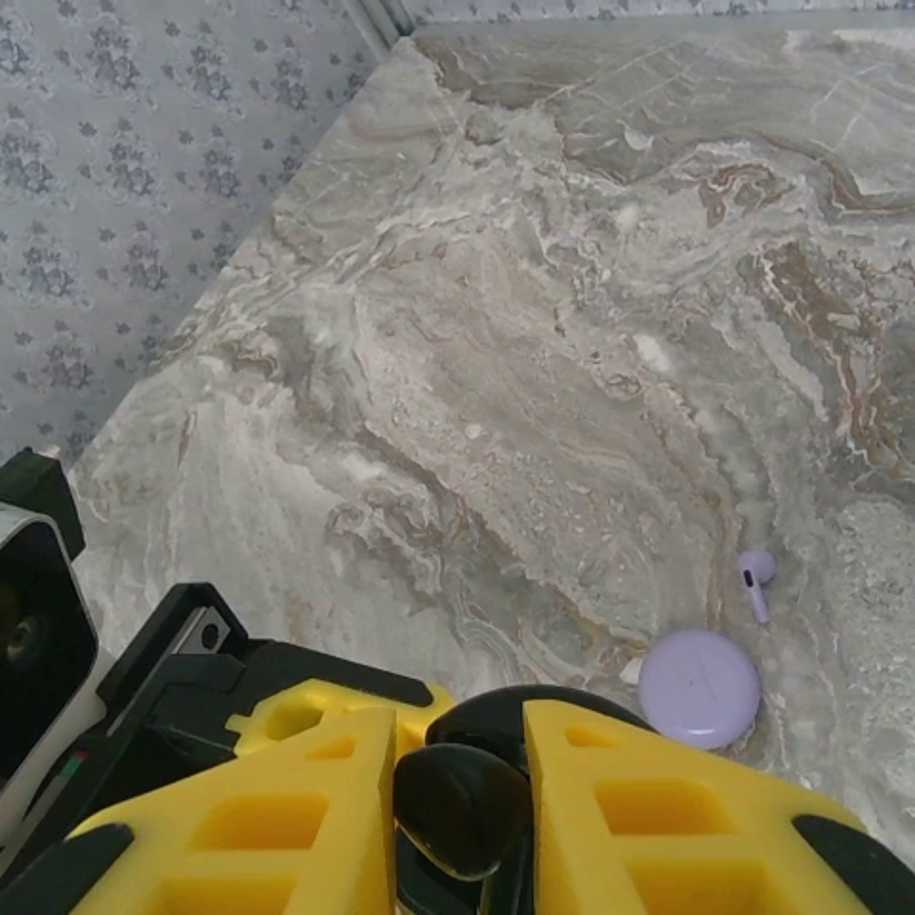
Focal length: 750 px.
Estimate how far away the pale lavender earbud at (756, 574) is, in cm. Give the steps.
Actual size ≈ 2.9 cm
Endpoints: (756, 551), (756, 618)
Size in the image = 618 − 551 = 67 px
Depth = focal length × actual size / size in the image = 750 × 2.9 / 67 = 32.5 cm
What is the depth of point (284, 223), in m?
0.67
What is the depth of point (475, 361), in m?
0.48
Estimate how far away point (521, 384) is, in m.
0.45
